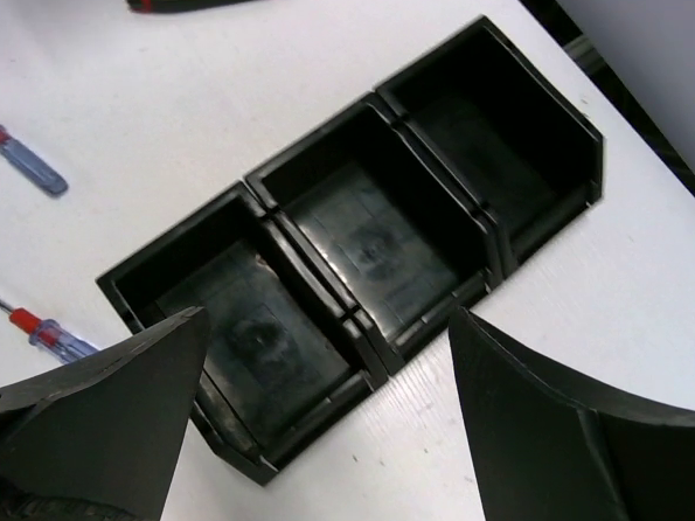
1. When you look at this picture and think about how far things are from the camera, which would you say is nearer, the point at (305, 373) or the point at (343, 11)?
[A] the point at (305, 373)
[B] the point at (343, 11)
A
2. Between the point at (124, 247) and the point at (359, 238), what's the distance?
[A] 20.1 centimetres
[B] 34.9 centimetres
A
3. Is the point at (124, 247) out past 16 centimetres from the camera?
[A] Yes
[B] No
A
4. Next, the distance between the point at (202, 138) and the point at (143, 27).
[A] 13.4 centimetres
[B] 8.1 centimetres
A
